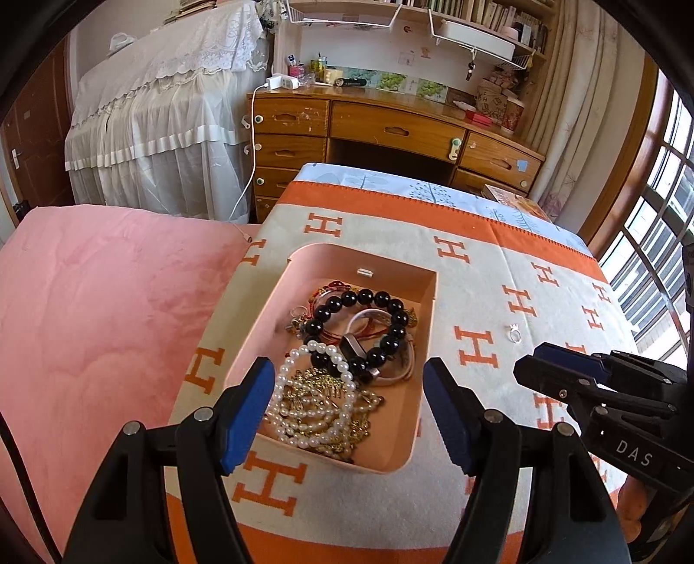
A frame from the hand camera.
Input: Does the camera see the spot at (372, 88) at a greater distance than the spot at (158, 303)? Write 1 for yes and 0 for no.
Output: 1
Input: How far off is the spot at (299, 164) from whoever took this picture?
Output: 99cm
Input: The spot at (419, 140) is further than the spot at (544, 358) by how much?
Output: 68cm
Input: What is the direct line distance between the spot at (158, 303) and the spot at (178, 98)?
Output: 94cm
Input: What's the depth of the spot at (184, 99) in this frame?
Output: 70cm
Input: Not the pixel distance, the real one: how far is the spot at (419, 140) from the spot at (184, 99)?
Output: 94cm
Input: Guess how far the spot at (178, 98) is from the lens.
Output: 70cm
